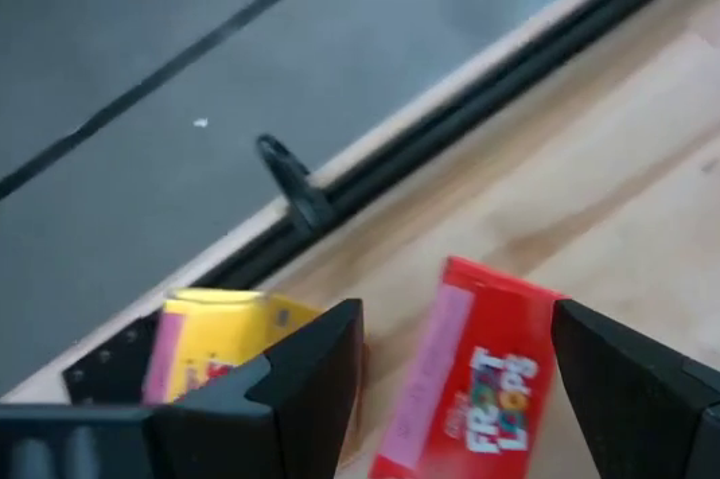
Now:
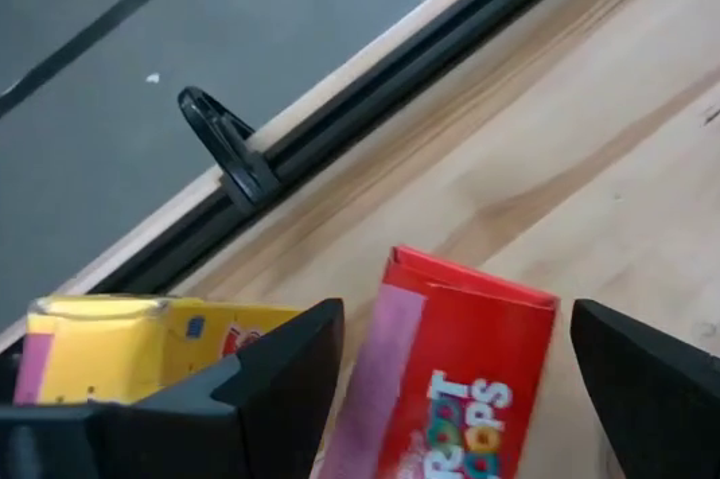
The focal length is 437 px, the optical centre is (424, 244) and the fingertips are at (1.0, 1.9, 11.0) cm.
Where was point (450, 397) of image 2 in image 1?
[489, 368]
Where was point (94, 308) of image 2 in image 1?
[215, 296]
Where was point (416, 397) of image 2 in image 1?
[462, 366]
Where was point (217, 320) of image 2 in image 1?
[296, 314]
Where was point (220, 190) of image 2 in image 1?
[285, 218]
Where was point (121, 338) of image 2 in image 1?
[235, 319]
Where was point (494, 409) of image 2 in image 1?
[523, 378]
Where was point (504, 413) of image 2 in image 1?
[530, 382]
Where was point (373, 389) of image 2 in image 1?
[431, 359]
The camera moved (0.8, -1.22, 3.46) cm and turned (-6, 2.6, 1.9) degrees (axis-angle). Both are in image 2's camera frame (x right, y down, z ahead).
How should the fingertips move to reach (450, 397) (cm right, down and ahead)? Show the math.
In image 1: (489, 368)
Lens distortion: small
Without the rotation = (489, 368) rotated by (6, -2.6, -1.9) degrees = (471, 317)
Shift in y = 317 − 397 = -80 px
Pixels from centre = 317 − 244 = 73 px
Depth = (focal length × move down − pixels from centre × move ahead) / shift = (437 × (-1.22) − 73 × 3.46) / (-80) = (-533.14 − 252.58) / (-80) = -785.72 / (-80) = 9.8 cm
Right of the camera = (x − centre x) × depth / focal length = (450 − 424) × 9.8 / 437 = 0.6 cm
Down from the camera = (y − centre y) × depth / focal length = (397 − 244) × 9.8 / 437 = 3.4 cm
Offset = (right, down, depth) − fingertips = (0.6, 3.4, 9.8) − (1.0, 1.9, 11.0) = (-0.4, 1.5, -1.2) cm
Between the fingers? maybe
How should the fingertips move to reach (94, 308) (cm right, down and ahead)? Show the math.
In image 1: (215, 296)
Lens distortion: small
Without the rotation = (215, 296) rotated by (6, -2.6, -1.9) degrees = (193, 258)
Shift in x = 193 − 94 = 99 px
Pixels from centre = 193 − 424 = -231 px
Depth = (focal length × move right − pixels from centre × move ahead) / shift = (437 × 0.8 − (-231) × 3.46) / 99 = (349.6 − (-799.26)) / 99 = 1148.86 / 99 = 11.6 cm
Right of the camera = (x − centre x) × depth / focal length = (94 − 424) × 11.6 / 437 = -8.8 cm
Down from the camera = (y − centre y) × depth / focal length = (308 − 244) × 11.6 / 437 = 1.7 cm
Offset = (right, down, depth) − fingertips = (-8.8, 1.7, 11.6) − (1.0, 1.9, 11.0) = (-9.8, -0.2, 0.6) cm
Between the fingers? no
